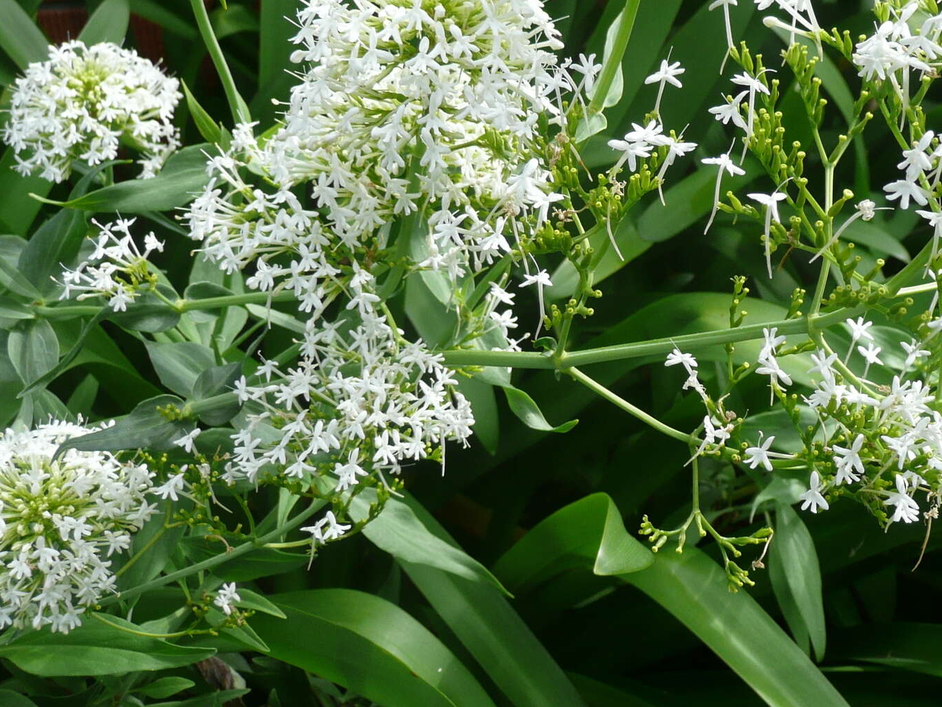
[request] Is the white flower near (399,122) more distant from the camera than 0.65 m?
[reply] no
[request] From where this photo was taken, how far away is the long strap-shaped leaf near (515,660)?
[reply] I'd say 0.467 m.
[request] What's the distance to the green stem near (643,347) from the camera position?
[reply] Close to 0.347 m.
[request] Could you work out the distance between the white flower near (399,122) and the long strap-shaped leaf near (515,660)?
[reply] Roughly 0.216 m.
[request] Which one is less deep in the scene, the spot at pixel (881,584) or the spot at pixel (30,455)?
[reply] The spot at pixel (30,455) is closer to the camera.
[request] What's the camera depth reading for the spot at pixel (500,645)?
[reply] Looks like 0.468 m.
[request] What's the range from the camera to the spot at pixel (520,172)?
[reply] Around 0.343 m.
